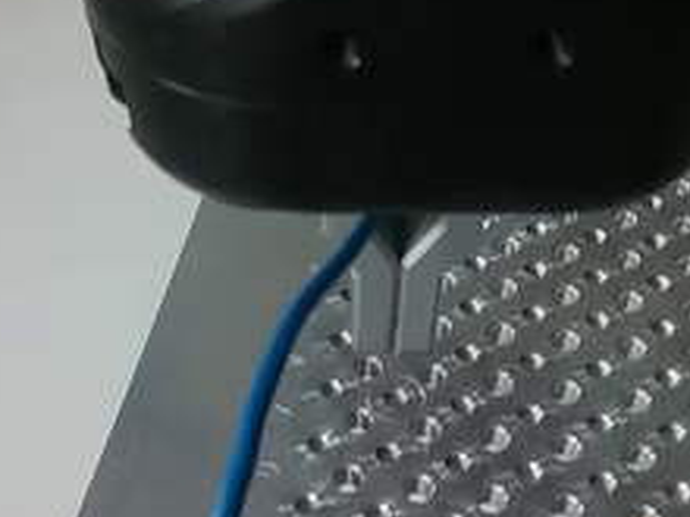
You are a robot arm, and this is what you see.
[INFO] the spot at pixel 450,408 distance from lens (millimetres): 284
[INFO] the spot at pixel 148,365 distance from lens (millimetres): 298
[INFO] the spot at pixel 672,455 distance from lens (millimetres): 272
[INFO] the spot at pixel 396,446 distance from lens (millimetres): 275
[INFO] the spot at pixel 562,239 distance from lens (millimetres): 334
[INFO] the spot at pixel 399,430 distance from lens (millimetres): 278
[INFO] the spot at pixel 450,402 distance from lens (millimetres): 286
